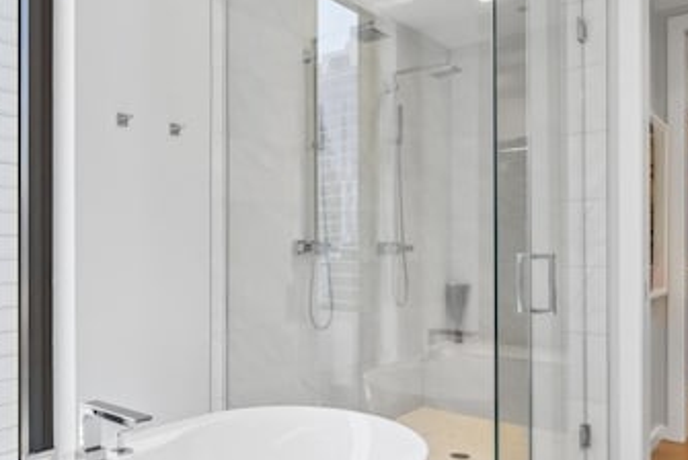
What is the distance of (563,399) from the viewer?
8.75ft

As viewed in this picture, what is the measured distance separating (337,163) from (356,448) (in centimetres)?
117

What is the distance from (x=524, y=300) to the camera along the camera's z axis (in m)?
2.29

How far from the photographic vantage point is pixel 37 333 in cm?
214

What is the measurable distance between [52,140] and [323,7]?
1205 mm

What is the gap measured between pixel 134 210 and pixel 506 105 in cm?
136

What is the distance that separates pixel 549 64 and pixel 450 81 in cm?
46

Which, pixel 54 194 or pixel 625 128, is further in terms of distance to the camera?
pixel 625 128

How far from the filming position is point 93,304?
2183 millimetres

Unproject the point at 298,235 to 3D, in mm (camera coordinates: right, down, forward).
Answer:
(-200, 27, 2733)

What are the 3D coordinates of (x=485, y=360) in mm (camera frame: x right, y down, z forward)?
(473, 448, 2230)

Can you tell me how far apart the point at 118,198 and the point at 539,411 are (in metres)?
1.73

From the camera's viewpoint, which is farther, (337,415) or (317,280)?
(317,280)

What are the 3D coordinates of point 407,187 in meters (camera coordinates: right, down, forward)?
(0.24, -0.16, 2.59)

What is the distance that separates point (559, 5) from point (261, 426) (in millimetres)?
2020

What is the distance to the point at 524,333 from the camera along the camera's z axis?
230 cm

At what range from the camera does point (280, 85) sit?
2.76m

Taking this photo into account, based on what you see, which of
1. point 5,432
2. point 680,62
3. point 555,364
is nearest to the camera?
point 5,432

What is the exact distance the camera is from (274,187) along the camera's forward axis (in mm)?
2752

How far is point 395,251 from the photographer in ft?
8.58

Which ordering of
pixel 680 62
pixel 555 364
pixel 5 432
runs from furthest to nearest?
pixel 680 62
pixel 555 364
pixel 5 432

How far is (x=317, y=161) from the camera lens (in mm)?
2721

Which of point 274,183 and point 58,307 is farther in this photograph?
point 274,183
